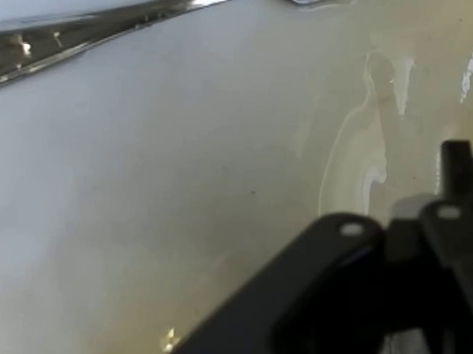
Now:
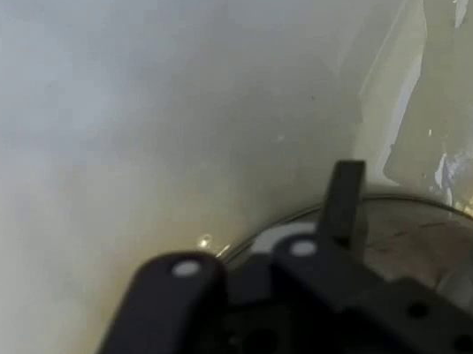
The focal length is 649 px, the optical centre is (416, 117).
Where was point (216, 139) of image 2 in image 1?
[164, 247]
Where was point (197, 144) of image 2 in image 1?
[146, 254]
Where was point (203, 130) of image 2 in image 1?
[150, 239]
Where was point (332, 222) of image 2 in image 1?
on the gripper
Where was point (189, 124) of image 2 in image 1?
[136, 235]
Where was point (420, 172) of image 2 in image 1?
hidden
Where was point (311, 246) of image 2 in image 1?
on the gripper
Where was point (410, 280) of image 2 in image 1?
on the gripper
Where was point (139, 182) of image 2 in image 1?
[92, 300]
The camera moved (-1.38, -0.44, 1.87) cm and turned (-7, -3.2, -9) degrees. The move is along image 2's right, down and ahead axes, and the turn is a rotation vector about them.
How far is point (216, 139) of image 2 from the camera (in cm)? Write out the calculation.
Same point in image 1: (164, 247)
Lens distortion: small
Corrected for the turn = (164, 247) rotated by (7, 3.2, 9) degrees = (197, 128)
Parallax in x = 197 − 216 = -19 px
Pixels from centre = 197 − 416 = -219 px
Depth = (focal length × move right − pixels from centre × move ahead) / parallax = (649 × (-1.38) − (-219) × 1.87) / (-19) = (-895.62 − (-409.53)) / (-19) = -486.09 / (-19) = 25.6 cm
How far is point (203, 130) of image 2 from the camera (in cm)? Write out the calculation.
Same point in image 1: (150, 239)
Lens distortion: small
Corrected for the turn = (150, 239) rotated by (7, 3.2, 9) degrees = (185, 118)
Parallax in x = 185 − 203 = -18 px
Pixels from centre = 185 − 416 = -231 px
Depth = (focal length × move right − pixels from centre × move ahead) / parallax = (649 × (-1.38) − (-231) × 1.87) / (-18) = (-895.62 − (-431.97)) / (-18) = -463.65 / (-18) = 25.8 cm
